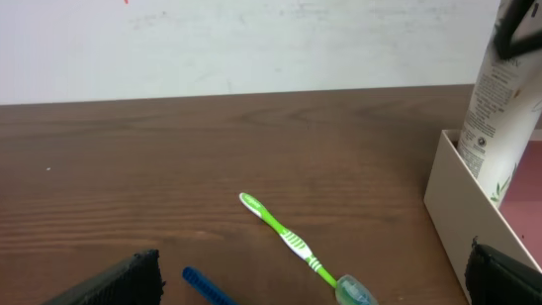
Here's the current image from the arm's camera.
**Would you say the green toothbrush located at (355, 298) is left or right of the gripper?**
right

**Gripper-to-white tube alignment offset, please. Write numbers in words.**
right: one hundred forty-seven millimetres / up: fifteen millimetres

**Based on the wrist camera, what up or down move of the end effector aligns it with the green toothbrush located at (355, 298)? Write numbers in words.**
down: one hundred thirty millimetres

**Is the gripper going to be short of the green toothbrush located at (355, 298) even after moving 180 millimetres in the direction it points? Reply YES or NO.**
NO

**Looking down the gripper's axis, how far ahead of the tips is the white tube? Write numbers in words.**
one hundred fifty-three millimetres

